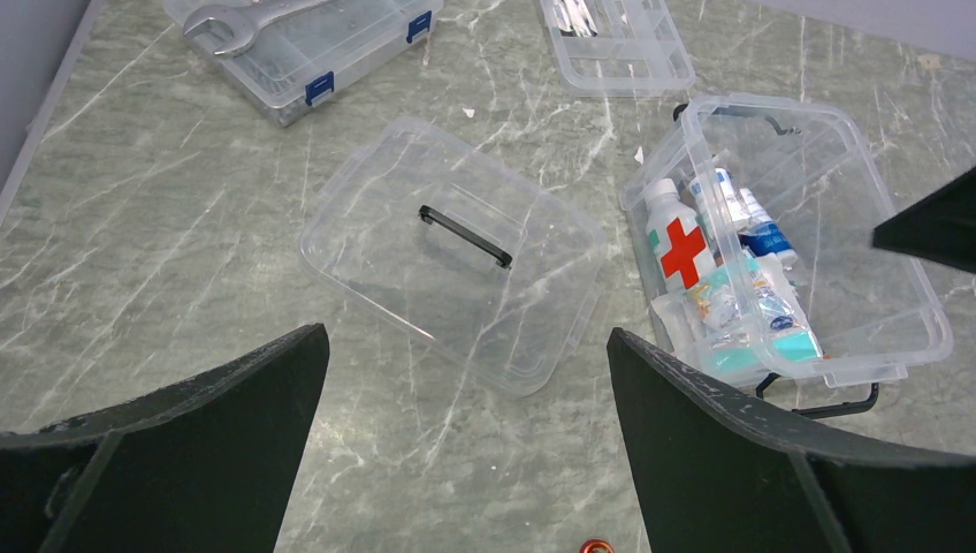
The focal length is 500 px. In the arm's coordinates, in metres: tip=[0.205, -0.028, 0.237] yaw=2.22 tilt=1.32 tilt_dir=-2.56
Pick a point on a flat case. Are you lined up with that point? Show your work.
Flat case: pixel (311, 45)
Spot straight below the gripper: (396, 432)
Gap right in the image ≈ -0.099 m
Gap up in the image ≈ 0.298 m
Image right, in the arm's axes = (cos(yaw), sin(yaw)) = (cos(2.22), sin(2.22)) = (-0.605, 0.797)
Image up, in the arm's axes = (-sin(yaw), cos(yaw)) = (-0.797, -0.605)
Move = gap right * image right + gap up * image up = -0.099 * (-0.605, 0.797) + 0.298 * (-0.797, -0.605) = (-0.178, -0.259) m
Goal = tip + move = (0.205, -0.028) + (-0.178, -0.259) = (0.027, -0.287) m
Distance to move = sqrt((-0.178)^2 + (-0.259)^2) = 0.314 m
Lined up (within 0.02 m)? 0.314 >= 0.02, so no
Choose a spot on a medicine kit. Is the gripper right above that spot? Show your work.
Medicine kit: pixel (835, 209)
Spot straight below the gripper: (396, 432)
Gap right in the image ≈ 0.352 m
Gap up in the image ≈ 0.187 m
Image right, in the arm's axes = (cos(yaw), sin(yaw)) = (cos(2.22), sin(2.22)) = (-0.605, 0.797)
Image up, in the arm's axes = (-sin(yaw), cos(yaw)) = (-0.797, -0.605)
Move = gap right * image right + gap up * image up = 0.352 * (-0.605, 0.797) + 0.187 * (-0.797, -0.605) = (-0.362, 0.167) m
Goal = tip + move = (0.205, -0.028) + (-0.362, 0.167) = (-0.157, 0.139) m
Distance to move = sqrt((-0.362)^2 + 0.167^2) = 0.399 m
Lined up (within 0.02 m)? 0.399 >= 0.02, so no
